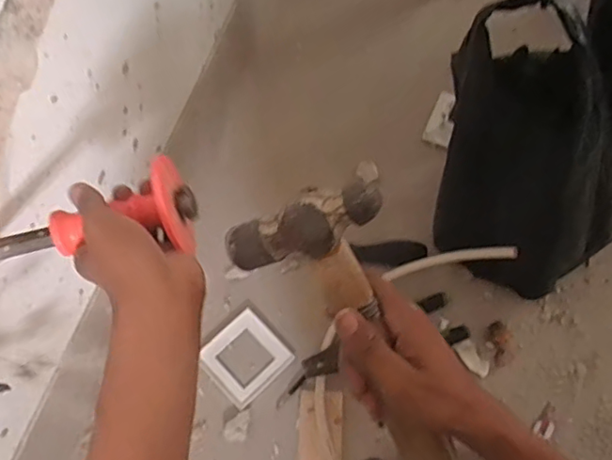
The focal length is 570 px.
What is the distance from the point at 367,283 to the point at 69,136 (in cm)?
30.6

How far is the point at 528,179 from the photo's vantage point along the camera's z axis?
526mm

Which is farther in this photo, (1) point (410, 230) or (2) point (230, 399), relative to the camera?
(1) point (410, 230)

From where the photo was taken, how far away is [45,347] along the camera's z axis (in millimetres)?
542

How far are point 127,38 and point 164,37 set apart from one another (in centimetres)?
7.1

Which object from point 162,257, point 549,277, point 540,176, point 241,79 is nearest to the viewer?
point 162,257

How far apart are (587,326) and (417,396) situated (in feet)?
1.282

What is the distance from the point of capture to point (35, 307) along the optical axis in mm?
535

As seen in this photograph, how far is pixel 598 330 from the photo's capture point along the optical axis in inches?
25.74

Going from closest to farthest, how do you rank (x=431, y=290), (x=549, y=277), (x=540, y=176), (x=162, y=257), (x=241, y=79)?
(x=162, y=257)
(x=540, y=176)
(x=549, y=277)
(x=431, y=290)
(x=241, y=79)

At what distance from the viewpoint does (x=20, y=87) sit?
456mm

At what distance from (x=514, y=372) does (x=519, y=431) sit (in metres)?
0.267

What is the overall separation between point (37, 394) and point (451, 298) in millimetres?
467

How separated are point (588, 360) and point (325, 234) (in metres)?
0.450

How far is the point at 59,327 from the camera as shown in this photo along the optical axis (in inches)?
21.99

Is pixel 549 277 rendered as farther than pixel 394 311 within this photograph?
Yes

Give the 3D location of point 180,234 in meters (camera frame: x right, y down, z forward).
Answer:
(-0.089, 0.005, 0.419)

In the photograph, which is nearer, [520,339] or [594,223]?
[594,223]

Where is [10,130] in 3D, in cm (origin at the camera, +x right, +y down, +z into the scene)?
(-22.3, -7.4, 45.6)

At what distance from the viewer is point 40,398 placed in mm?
579

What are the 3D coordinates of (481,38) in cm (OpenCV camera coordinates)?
(14.0, -15.0, 44.6)

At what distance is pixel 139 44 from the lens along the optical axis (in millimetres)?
589

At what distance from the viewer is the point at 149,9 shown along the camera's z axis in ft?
1.950
